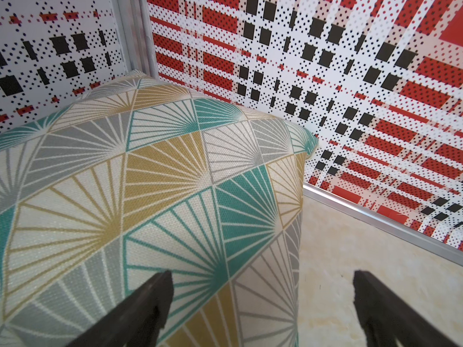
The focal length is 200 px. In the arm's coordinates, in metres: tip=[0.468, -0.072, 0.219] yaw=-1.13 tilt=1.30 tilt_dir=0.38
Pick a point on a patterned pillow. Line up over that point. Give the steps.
Patterned pillow: pixel (130, 180)
Going straight down, the gripper lands at: (240, 316)
Gap right in the image ≈ -0.102 m
Gap up in the image ≈ 0.078 m
Image right, in the arm's axes = (cos(yaw), sin(yaw)) = (cos(-1.13), sin(-1.13)) = (0.427, -0.904)
Image up, in the arm's axes = (-sin(yaw), cos(yaw)) = (0.904, 0.427)
Move = gap right × image right + gap up × image up = -0.102 × (0.427, -0.904) + 0.078 × (0.904, 0.427) = (0.027, 0.126) m
Goal = tip + move = (0.468, -0.072) + (0.027, 0.126) = (0.495, 0.054) m
Distance to move = √(0.027² + 0.126²) = 0.129 m
Lined up before the move (within 0.02 m)? 0.129 ≥ 0.02, so no
